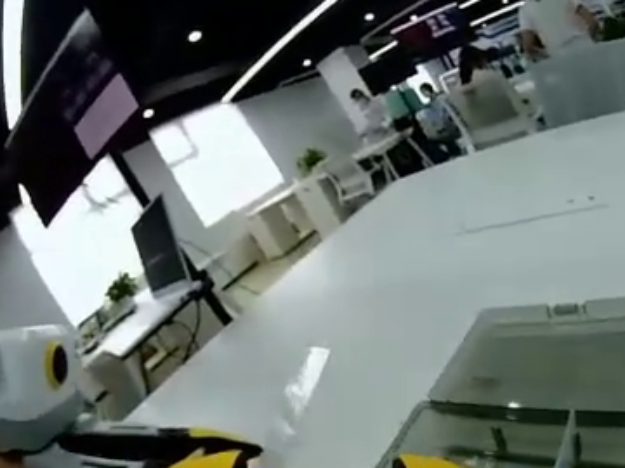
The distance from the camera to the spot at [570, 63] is 0.79 meters.
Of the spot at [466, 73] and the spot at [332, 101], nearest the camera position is the spot at [466, 73].
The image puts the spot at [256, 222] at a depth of 4.85 meters.
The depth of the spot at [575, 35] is 1.47 meters.
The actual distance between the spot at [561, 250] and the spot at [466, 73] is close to 1.90 meters.
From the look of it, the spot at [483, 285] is 0.39 meters from the camera.
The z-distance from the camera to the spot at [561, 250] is 0.36 meters.
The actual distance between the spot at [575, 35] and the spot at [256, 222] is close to 4.17 meters.
